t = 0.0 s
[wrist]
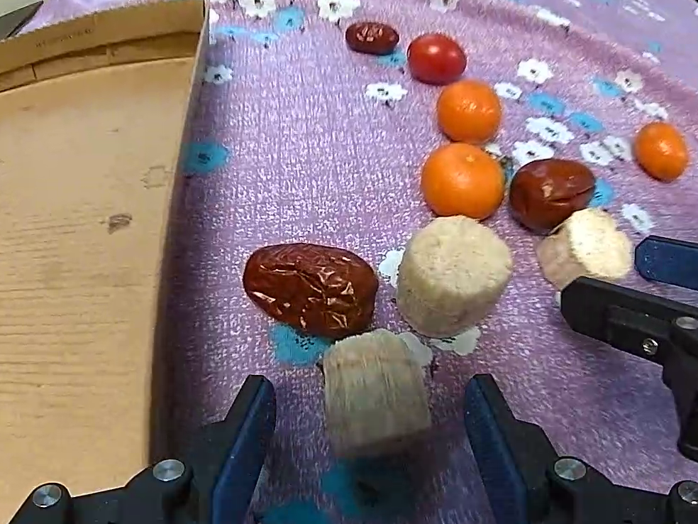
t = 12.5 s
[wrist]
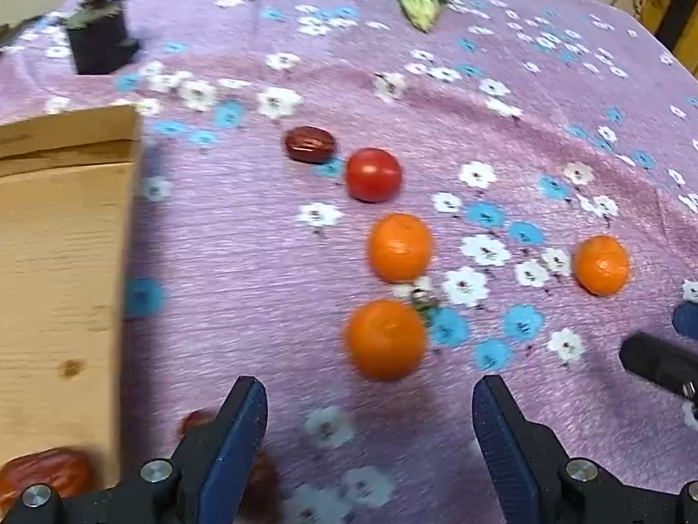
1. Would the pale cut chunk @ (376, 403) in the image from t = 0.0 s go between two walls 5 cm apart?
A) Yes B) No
A)
